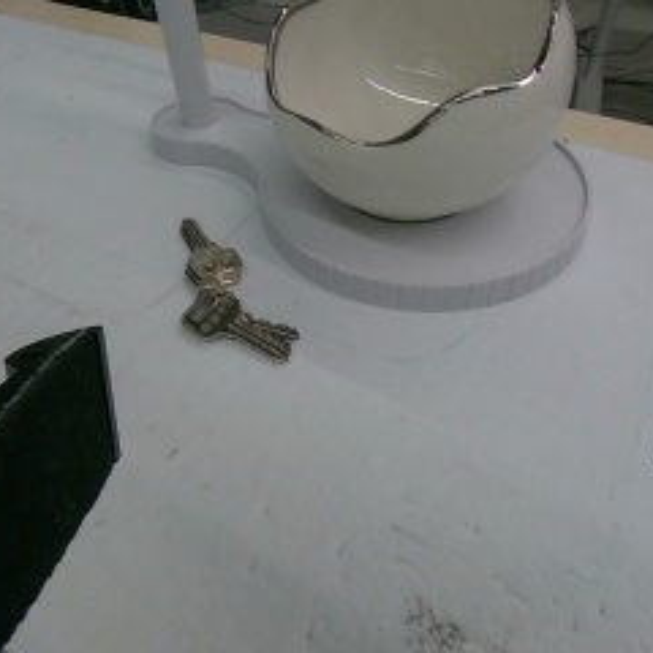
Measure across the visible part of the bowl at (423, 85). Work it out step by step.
Real size ≈ 11.8 cm
Edges: (270, 110), (561, 110)
Size in pixels = 561 − 270 = 291 px
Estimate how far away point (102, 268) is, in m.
0.29
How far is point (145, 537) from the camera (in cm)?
19.5
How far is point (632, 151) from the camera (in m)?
0.37
